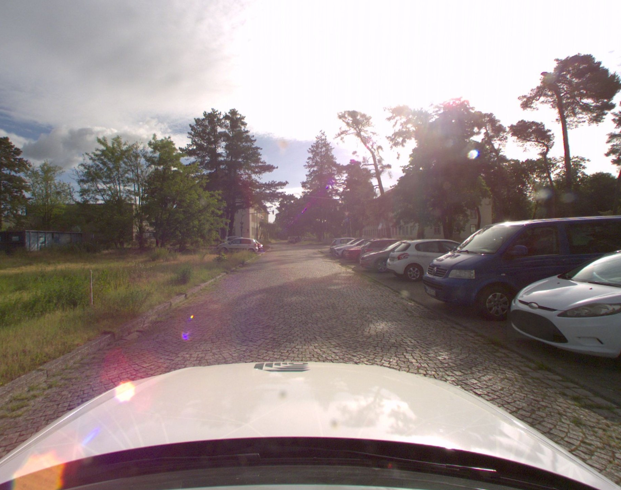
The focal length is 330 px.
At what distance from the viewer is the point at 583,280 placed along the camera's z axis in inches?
207

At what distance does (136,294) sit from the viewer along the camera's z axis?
7.21 meters

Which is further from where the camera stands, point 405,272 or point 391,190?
point 391,190

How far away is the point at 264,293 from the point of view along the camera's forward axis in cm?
893

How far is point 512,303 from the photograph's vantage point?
18.0 ft

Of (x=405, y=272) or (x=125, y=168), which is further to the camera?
(x=125, y=168)

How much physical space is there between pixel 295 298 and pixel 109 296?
4.23 meters

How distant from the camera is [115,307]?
643cm

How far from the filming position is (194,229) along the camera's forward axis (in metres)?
25.4

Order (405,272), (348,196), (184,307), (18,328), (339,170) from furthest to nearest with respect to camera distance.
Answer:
1. (339,170)
2. (348,196)
3. (405,272)
4. (184,307)
5. (18,328)

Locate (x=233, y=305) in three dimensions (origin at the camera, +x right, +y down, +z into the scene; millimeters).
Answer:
(-1803, 1374, 7528)

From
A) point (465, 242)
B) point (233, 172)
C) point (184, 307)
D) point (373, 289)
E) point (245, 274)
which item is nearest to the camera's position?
point (184, 307)

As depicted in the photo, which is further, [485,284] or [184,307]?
[184,307]

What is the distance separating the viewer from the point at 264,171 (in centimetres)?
4979

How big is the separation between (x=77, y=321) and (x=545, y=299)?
24.1 ft

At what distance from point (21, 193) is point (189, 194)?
49368mm

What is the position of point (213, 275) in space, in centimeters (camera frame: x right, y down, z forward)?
(-382, 118, 1251)

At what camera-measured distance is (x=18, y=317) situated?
5.05m

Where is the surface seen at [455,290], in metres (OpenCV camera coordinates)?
(2.81, 0.88, 6.89)

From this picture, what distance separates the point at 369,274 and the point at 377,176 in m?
34.1

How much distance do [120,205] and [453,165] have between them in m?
29.8

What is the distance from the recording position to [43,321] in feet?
16.7

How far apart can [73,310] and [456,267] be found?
298 inches
